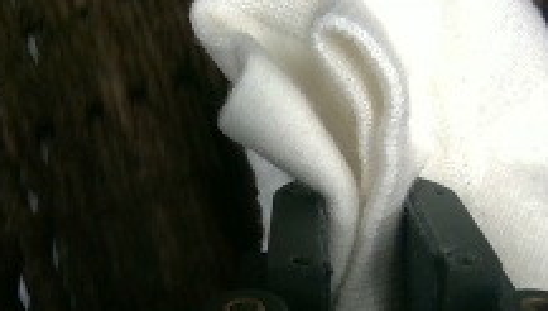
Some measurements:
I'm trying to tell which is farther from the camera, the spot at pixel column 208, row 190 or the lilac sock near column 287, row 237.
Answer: not in frame
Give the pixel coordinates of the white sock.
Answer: column 438, row 147
